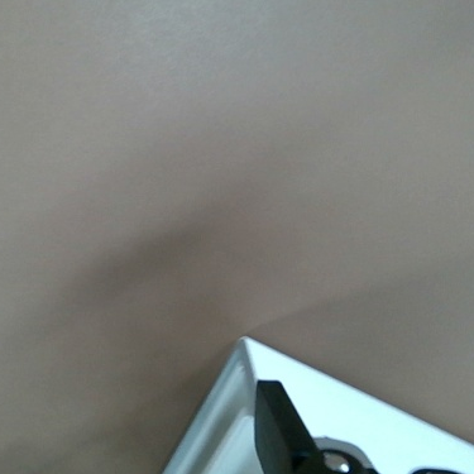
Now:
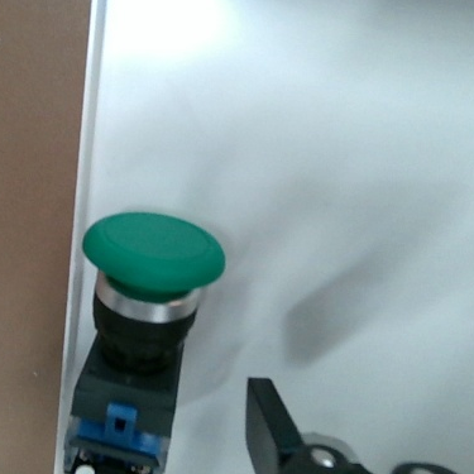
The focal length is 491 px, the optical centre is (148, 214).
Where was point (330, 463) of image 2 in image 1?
on the gripper
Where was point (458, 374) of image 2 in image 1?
out of view
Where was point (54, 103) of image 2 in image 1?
[5, 287]
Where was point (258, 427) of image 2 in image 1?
on the gripper
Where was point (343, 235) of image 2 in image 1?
[131, 397]
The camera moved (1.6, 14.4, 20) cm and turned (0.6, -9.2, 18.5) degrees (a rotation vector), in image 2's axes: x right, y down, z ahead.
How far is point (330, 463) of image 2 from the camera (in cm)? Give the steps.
Same point in image 1: it moves with the camera, so can't triangulate
Estimated depth ≈ 10.3 cm
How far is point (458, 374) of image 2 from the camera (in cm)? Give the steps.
Same point in image 1: out of view, so can't triangulate
Estimated depth ≈ 23.9 cm
